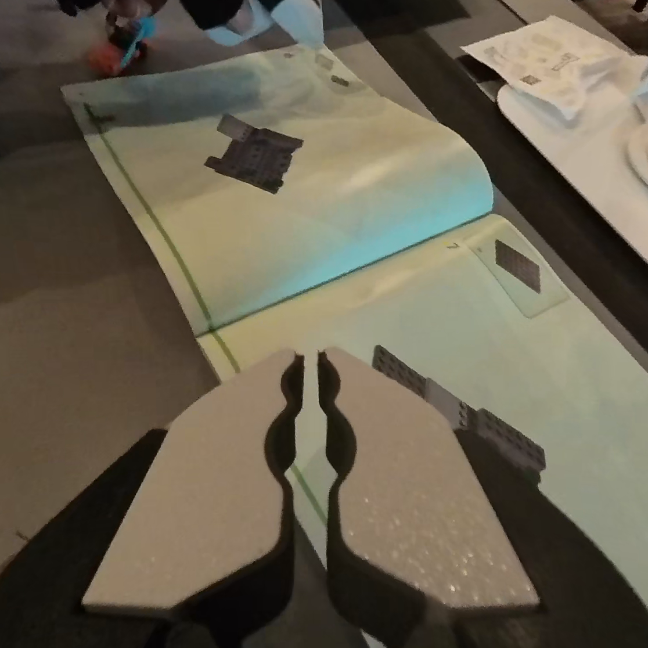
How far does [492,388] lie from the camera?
0.679ft

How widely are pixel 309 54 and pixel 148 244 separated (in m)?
0.201

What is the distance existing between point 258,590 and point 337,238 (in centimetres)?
18.7

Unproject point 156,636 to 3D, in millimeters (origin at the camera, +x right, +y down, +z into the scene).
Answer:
(-22, 41, 55)

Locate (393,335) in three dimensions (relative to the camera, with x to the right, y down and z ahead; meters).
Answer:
(0.031, 0.008, 0.216)

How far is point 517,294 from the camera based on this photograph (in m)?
0.238

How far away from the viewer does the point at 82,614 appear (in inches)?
2.25

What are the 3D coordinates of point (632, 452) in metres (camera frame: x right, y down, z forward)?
(0.132, 0.057, 0.198)

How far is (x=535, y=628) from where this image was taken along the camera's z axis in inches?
2.24

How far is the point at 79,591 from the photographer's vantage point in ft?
0.196

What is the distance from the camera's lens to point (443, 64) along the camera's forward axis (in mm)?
361

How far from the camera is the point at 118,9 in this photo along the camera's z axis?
0.270m

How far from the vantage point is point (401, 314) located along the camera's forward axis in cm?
22.3

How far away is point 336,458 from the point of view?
101 mm
